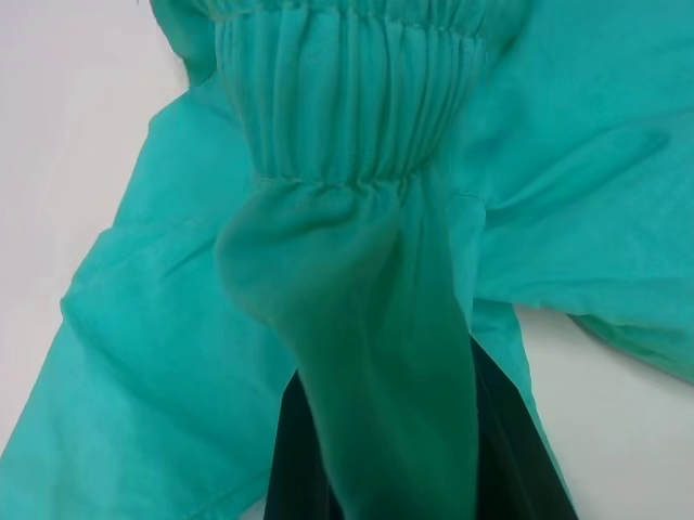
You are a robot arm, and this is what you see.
Operator: How far away does pixel 506,196 sit from the point where this was shot (centimeters)?
Robot: approximately 10.8 centimetres
Operator: what is distance between pixel 337,132 and pixel 554,211
Use centimeters.
Robot: approximately 6.5 centimetres
Operator: is pixel 554,211 closer than 18 centimetres to the camera
Yes or no?
Robot: yes
Operator: Find the depth of pixel 587,384. Use centimeters.
Robot: approximately 12.7 centimetres
Operator: farther from camera: pixel 337,132 than pixel 582,69? Yes or no?
Robot: no
Operator: Please tell me the depth of pixel 528,80 as seen from the camera. Use centimeters.
Robot: approximately 11.0 centimetres
Operator: how far between pixel 587,384 and pixel 582,69
Use centimeters.
Robot: approximately 8.9 centimetres
Operator: Pixel 607,102 is how far from the camera (centimeters)?
Robot: approximately 11.0 centimetres
